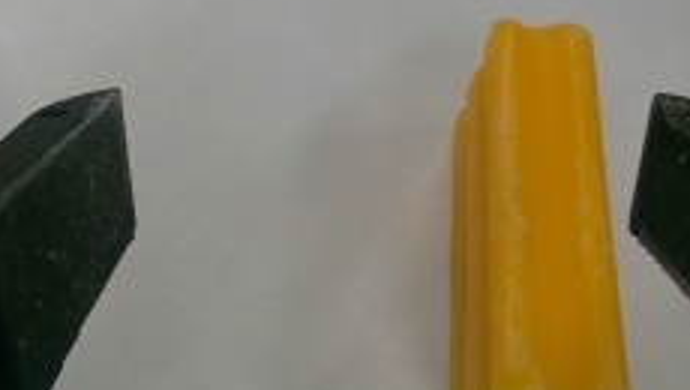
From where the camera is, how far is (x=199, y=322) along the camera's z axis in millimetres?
219

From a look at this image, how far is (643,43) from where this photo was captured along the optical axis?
25.7cm

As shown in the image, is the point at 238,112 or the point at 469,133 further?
the point at 238,112

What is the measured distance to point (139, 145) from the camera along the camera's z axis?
24.3 centimetres

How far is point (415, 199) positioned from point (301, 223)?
0.042 m

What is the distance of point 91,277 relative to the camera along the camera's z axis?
0.092 meters

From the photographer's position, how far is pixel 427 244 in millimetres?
229

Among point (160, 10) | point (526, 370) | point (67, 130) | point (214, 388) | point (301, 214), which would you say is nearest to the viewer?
point (67, 130)

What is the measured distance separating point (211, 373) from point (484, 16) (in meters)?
0.171

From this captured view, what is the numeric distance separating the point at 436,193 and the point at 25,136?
0.168 meters

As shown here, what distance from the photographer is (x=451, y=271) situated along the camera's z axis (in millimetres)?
225

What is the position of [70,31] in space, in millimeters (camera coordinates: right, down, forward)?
(-112, -67, 260)

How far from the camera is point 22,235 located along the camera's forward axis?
2.92 inches

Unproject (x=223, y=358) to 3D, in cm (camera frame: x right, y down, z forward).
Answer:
(-3.9, 5.3, 21.5)

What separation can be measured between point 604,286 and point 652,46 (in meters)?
0.144

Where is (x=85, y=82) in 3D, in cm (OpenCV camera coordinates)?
(-10.2, -4.4, 25.2)

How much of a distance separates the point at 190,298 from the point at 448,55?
0.134 metres

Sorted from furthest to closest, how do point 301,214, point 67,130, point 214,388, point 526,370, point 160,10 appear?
point 160,10 → point 301,214 → point 214,388 → point 526,370 → point 67,130

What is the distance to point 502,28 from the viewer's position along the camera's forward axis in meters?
0.184

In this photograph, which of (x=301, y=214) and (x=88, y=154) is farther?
(x=301, y=214)

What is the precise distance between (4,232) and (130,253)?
0.163 meters

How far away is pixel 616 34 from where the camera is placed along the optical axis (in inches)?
10.16

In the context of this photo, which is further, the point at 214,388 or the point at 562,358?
the point at 214,388
